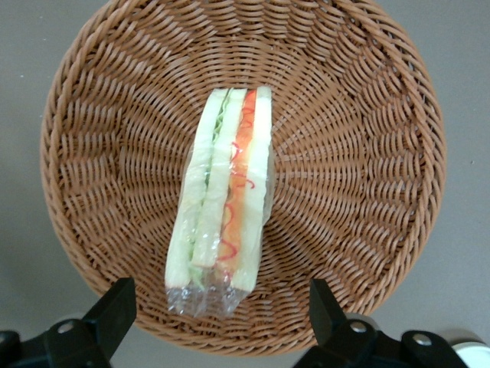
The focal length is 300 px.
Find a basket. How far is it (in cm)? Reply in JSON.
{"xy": [367, 191], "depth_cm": 25.3}
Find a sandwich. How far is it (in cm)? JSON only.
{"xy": [222, 196], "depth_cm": 17.0}
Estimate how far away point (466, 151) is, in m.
0.258
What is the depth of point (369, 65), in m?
0.212
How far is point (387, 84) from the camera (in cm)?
21.1
